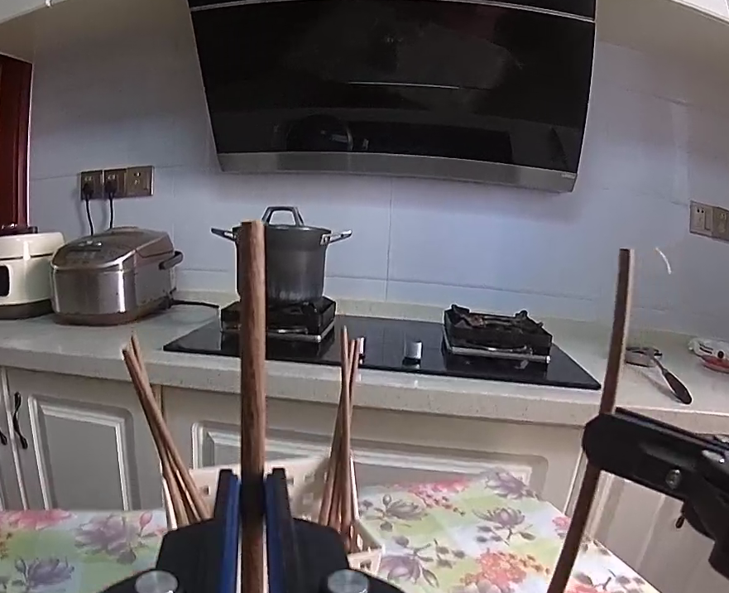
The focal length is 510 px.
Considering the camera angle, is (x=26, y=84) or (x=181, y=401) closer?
(x=181, y=401)

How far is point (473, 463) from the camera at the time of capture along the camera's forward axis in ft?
2.64

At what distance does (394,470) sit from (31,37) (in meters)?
1.50

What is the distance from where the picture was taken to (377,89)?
1.11 metres

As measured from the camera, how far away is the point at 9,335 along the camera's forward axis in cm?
93.3

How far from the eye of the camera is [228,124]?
118.5 centimetres

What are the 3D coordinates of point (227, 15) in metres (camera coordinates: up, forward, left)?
(0.649, 1.008, 0.273)

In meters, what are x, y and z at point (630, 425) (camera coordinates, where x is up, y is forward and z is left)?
(-0.038, 0.148, -0.090)

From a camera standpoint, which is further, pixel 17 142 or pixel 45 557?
pixel 17 142

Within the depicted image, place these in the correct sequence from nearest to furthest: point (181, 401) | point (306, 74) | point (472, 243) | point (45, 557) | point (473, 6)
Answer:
point (45, 557), point (181, 401), point (473, 6), point (306, 74), point (472, 243)

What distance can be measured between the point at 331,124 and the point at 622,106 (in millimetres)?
838

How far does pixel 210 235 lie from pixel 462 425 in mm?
908

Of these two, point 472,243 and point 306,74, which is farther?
point 472,243

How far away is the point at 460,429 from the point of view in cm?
79.8

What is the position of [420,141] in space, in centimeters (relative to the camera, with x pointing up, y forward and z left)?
(36.8, 118.0, -14.4)

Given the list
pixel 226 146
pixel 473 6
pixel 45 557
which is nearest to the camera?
pixel 45 557

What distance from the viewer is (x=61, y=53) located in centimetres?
130.8

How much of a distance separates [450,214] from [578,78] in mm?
501

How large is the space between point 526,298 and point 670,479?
1.26 meters

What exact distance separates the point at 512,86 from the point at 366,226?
53.3 cm

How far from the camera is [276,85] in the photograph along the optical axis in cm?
111.7

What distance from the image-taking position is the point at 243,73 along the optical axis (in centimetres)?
109.8

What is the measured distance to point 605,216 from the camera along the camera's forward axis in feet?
4.25
